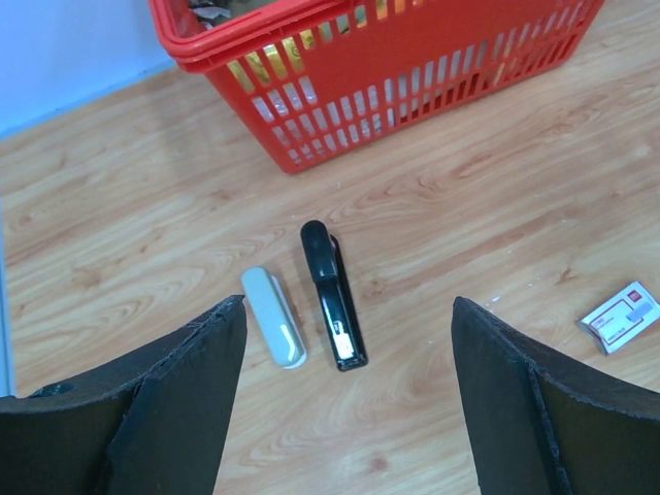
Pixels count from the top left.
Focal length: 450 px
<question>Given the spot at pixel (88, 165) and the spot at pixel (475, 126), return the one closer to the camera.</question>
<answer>the spot at pixel (475, 126)</answer>
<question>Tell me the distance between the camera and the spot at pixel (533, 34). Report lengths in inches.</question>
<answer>approximately 17.9 in</answer>
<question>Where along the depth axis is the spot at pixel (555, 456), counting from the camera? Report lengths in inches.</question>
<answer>approximately 2.9 in</answer>
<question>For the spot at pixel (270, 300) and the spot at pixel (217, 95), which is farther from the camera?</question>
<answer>the spot at pixel (217, 95)</answer>
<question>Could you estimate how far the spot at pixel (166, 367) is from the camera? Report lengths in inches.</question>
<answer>approximately 3.4 in</answer>
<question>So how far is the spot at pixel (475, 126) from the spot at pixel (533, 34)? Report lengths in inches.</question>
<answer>approximately 4.4 in</answer>
